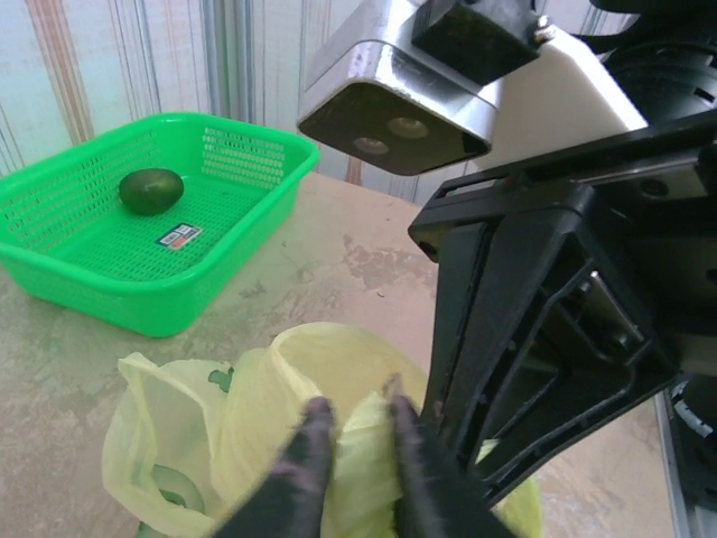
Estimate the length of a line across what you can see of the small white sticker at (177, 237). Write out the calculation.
Physical span ≈ 4.6 cm
Endpoints: (166, 246), (194, 226)
Apparent span = sqrt((194 - 166)^2 + (246 - 226)^2) = 34 px
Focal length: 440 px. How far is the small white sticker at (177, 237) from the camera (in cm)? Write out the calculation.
Distance from the camera = focal length * physical span / apparent span = 440 * 4.6 / 34 = 59.5 cm
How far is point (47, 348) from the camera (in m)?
0.404
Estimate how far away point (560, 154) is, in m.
0.122
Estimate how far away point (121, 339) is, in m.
0.424
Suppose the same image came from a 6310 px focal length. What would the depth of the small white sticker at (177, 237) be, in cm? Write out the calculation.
Distance from the camera = focal length * physical span / apparent span = 6310 * 4.6 / 34 = 853.7 cm
